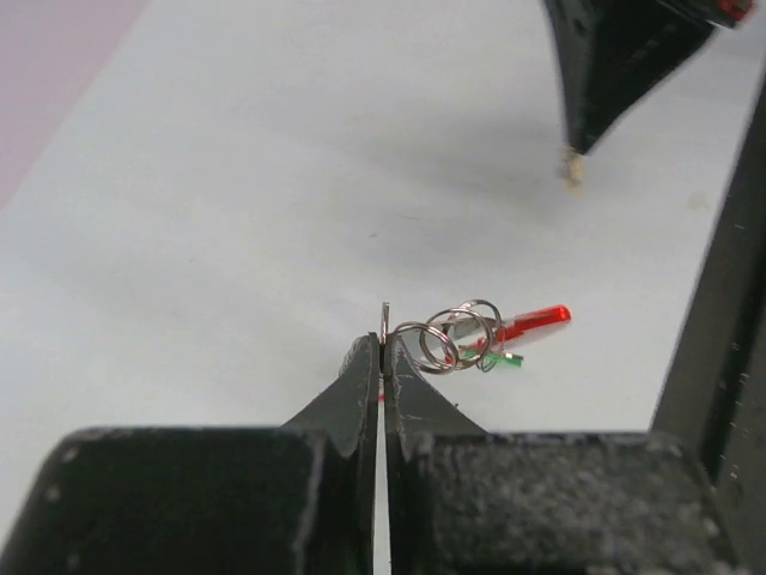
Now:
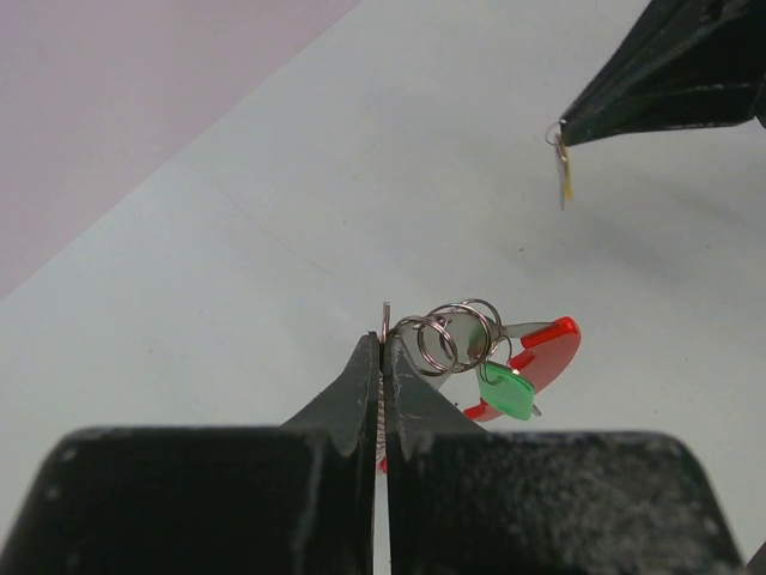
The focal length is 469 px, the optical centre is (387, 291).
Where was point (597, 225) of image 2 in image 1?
[443, 193]
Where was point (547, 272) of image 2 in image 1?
[410, 252]
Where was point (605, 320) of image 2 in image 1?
[473, 283]
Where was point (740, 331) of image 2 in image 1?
[587, 257]
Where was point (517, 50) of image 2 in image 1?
[325, 37]
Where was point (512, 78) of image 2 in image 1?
[327, 66]
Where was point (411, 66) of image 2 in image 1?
[223, 77]
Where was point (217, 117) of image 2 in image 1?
[25, 184]
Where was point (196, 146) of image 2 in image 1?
[11, 221]
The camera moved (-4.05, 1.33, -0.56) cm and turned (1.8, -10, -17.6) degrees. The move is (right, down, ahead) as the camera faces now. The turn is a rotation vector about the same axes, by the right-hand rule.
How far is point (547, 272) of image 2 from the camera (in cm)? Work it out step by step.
Same point in image 1: (410, 252)
Lens distortion: small
Corrected for the turn = (410, 252) rotated by (-1.8, 10, 17.6) degrees = (501, 287)
Parallax in x = 501 − 547 = -46 px
Pixels from centre = 501 − 387 = 114 px
Depth = (focal length × move right − pixels from centre × move ahead) ÷ parallax = (469 × (-4.05) − 114 × (-0.56)) ÷ (-46) = (-1899.45 − (-63.84)) ÷ (-46) = -1835.61 ÷ (-46) = 39.9 cm
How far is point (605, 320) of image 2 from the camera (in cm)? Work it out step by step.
Same point in image 1: (473, 283)
Lens distortion: small
Corrected for the turn = (473, 283) rotated by (-1.8, 10, 17.6) degrees = (556, 338)
Parallax in x = 556 − 605 = -49 px
Pixels from centre = 556 − 387 = 169 px
Depth = (focal length × move right − pixels from centre × move ahead) ÷ parallax = (469 × (-4.05) − 169 × (-0.56)) ÷ (-49) = (-1899.45 − (-94.64)) ÷ (-49) = -1804.81 ÷ (-49) = 36.8 cm
